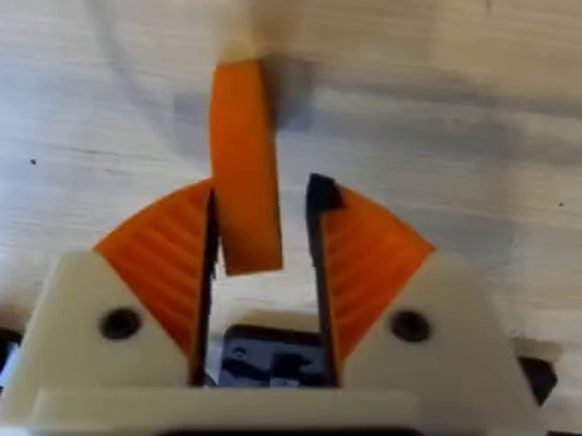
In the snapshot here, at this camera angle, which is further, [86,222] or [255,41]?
[86,222]

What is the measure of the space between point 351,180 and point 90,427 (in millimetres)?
193

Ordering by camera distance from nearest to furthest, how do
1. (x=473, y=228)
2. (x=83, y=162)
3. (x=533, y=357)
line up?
(x=83, y=162), (x=473, y=228), (x=533, y=357)

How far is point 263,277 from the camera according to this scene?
30.5 centimetres

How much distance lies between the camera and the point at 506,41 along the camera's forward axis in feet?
0.802

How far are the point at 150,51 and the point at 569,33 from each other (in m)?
0.183

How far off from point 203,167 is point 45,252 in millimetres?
102

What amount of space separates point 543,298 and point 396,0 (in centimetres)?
19.5

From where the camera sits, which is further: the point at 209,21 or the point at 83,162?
the point at 83,162

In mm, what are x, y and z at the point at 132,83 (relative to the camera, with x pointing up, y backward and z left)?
(62, -244, 72)

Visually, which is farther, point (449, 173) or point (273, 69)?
point (449, 173)

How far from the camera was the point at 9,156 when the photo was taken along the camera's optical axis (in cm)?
25.9

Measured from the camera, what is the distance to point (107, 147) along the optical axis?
26.0cm

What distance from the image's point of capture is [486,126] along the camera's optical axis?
0.266 m

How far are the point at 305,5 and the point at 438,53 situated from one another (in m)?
0.064

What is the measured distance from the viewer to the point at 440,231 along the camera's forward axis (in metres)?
0.297

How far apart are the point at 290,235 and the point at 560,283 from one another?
0.514 ft

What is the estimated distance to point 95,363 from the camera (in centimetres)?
12.5

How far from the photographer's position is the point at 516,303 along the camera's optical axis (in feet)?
1.076

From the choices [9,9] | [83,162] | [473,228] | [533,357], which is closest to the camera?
[9,9]

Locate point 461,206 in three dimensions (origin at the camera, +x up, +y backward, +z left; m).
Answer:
(0.006, -0.290, -0.087)

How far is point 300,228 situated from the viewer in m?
0.288

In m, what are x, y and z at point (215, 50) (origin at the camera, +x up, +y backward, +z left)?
(0.075, -0.238, 0.034)
